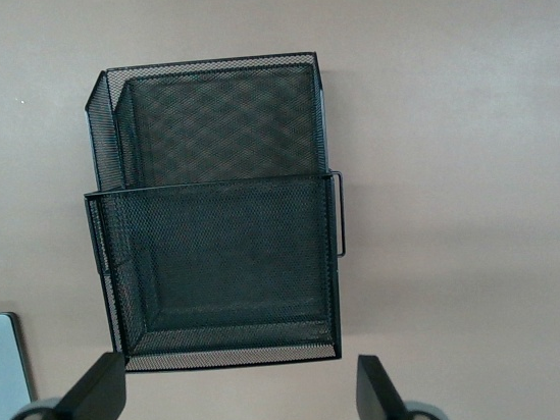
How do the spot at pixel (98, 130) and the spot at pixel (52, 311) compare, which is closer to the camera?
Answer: the spot at pixel (98, 130)
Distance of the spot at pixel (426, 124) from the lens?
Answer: 20.8 inches
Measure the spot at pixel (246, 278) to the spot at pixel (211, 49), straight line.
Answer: 12.2 inches
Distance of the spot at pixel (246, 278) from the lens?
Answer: 21.7 inches
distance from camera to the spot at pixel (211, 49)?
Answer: 20.1 inches
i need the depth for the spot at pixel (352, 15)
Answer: 19.9 inches
